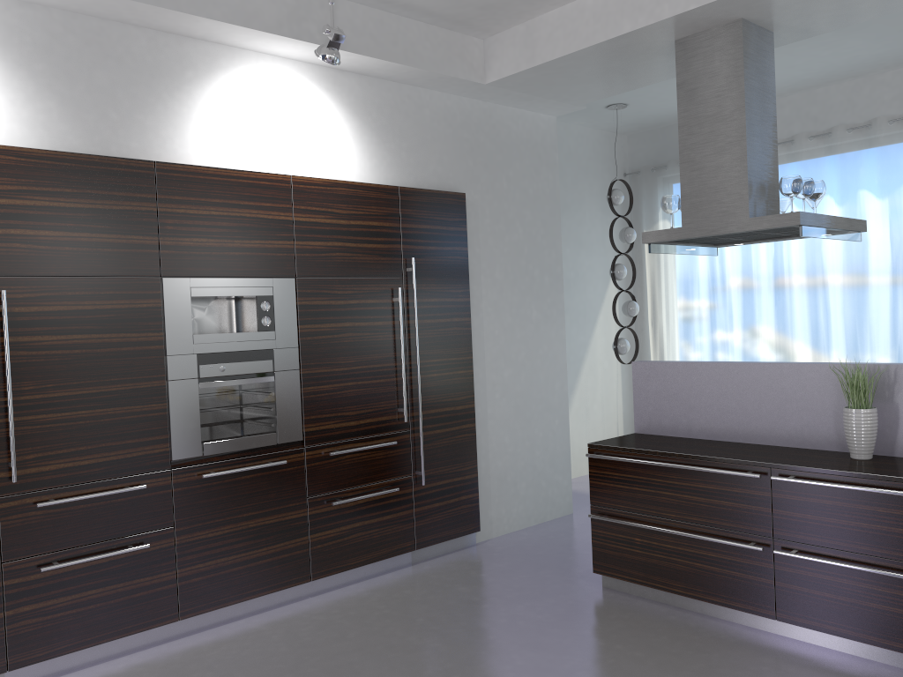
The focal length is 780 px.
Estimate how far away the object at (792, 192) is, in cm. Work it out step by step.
Edge pixels: (791, 176), (791, 211)
True size ≈ 19.6 cm
Size in pixels = 211 − 176 = 35 px
Distance = focal length × true size / size in pixels = 780 × 19.6 / 35 = 436.8 cm
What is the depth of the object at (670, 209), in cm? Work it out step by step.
Edge pixels: (672, 194), (672, 228)
True size ≈ 20.9 cm
Size in pixels = 228 − 194 = 34 px
Distance = focal length × true size / size in pixels = 780 × 20.9 / 34 = 479.5 cm
